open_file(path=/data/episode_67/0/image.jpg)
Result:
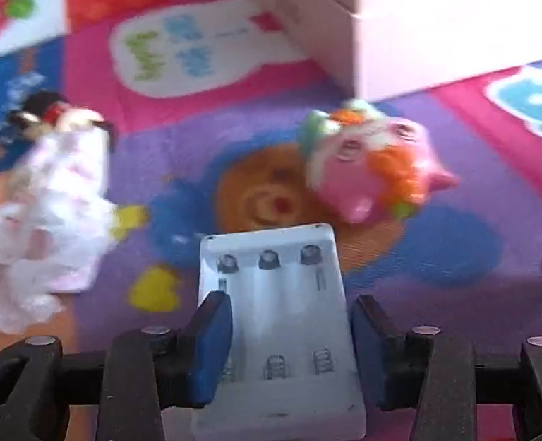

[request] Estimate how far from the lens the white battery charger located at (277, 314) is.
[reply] About 14.3 cm.
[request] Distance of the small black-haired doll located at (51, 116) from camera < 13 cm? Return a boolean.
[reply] False
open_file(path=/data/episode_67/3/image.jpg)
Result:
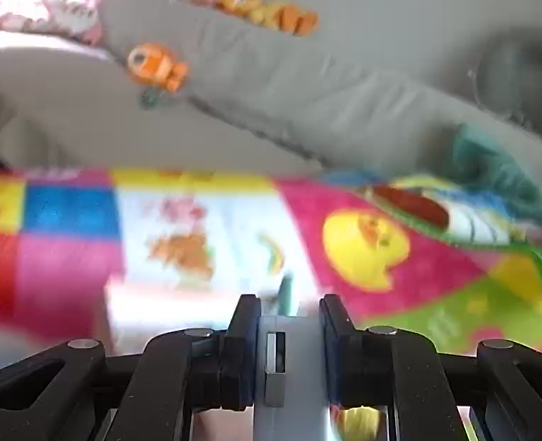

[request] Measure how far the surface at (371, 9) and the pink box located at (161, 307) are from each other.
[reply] About 133.2 cm.
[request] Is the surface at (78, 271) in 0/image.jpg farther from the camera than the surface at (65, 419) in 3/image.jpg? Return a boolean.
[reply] True
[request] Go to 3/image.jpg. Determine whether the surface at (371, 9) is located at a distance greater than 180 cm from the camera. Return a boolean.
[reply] False
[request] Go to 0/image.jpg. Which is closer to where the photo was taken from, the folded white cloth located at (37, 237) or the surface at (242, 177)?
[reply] The folded white cloth located at (37, 237).
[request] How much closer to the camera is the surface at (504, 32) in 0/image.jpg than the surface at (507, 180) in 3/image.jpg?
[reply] 67.0 cm.
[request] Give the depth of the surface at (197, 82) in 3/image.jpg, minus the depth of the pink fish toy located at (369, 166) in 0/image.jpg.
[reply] 136.8 cm.
